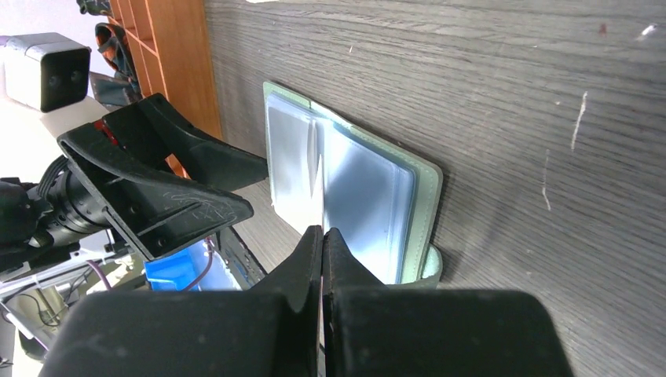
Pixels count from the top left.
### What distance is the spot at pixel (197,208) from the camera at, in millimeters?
around 232 millimeters

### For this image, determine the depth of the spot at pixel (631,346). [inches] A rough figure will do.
around 4 inches

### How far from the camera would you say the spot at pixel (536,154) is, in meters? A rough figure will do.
around 0.11 meters

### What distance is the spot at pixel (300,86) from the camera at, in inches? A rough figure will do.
around 9 inches

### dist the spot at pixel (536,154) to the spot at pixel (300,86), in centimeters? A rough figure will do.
around 15 centimeters

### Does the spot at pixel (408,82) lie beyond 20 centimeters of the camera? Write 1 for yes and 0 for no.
0

